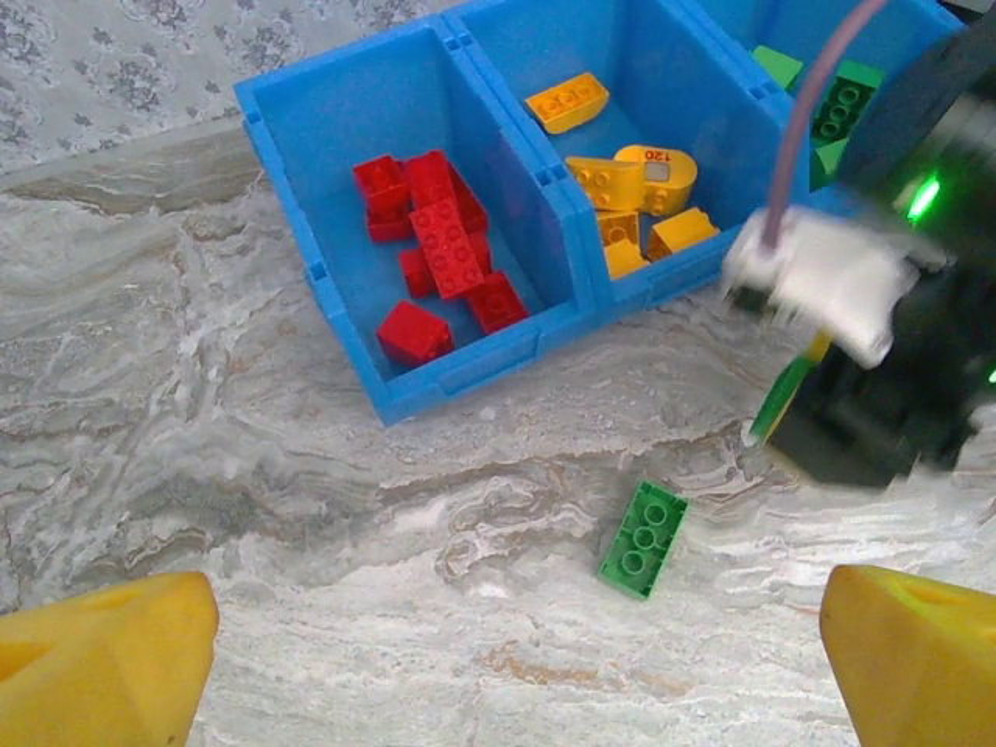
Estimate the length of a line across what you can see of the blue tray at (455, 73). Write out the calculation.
Physical size ≈ 31.2 cm
Edge pixels: (304, 258), (764, 73)
Size in pixels = √((764 − 304)² + (258 − 73)²) = 496 px
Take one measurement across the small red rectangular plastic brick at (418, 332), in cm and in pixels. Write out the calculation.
Physical size ≈ 3.9 cm
Edge pixels: (402, 363), (430, 312)
Size in pixels = √((430 − 402)² + (363 − 312)²) = 58 px
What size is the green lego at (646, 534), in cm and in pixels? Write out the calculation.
Physical size ≈ 6.7 cm
Edge pixels: (621, 590), (667, 491)
Size in pixels = √((667 − 621)² + (590 − 491)²) = 109 px
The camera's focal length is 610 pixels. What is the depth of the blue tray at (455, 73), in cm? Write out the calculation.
Depth = focal length × physical size ÷ size in pixels = 610 × 31.2 ÷ 496 = 38.4 cm
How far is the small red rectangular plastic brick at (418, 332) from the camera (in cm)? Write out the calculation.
Depth = focal length × physical size ÷ size in pixels = 610 × 3.9 ÷ 58 = 41.0 cm
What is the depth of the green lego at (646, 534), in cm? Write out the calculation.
Depth = focal length × physical size ÷ size in pixels = 610 × 6.7 ÷ 109 = 37.5 cm
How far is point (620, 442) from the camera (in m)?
0.408
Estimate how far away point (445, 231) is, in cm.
41.3
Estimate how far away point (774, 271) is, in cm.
26.5
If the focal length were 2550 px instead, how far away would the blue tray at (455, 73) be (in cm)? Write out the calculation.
Depth = focal length × physical size ÷ size in pixels = 2550 × 31.2 ÷ 496 = 160.4 cm
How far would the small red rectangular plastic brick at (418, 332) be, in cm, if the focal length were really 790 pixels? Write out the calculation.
Depth = focal length × physical size ÷ size in pixels = 790 × 3.9 ÷ 58 = 53.1 cm
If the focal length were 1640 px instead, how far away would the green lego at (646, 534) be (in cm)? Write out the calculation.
Depth = focal length × physical size ÷ size in pixels = 1640 × 6.7 ÷ 109 = 100.8 cm
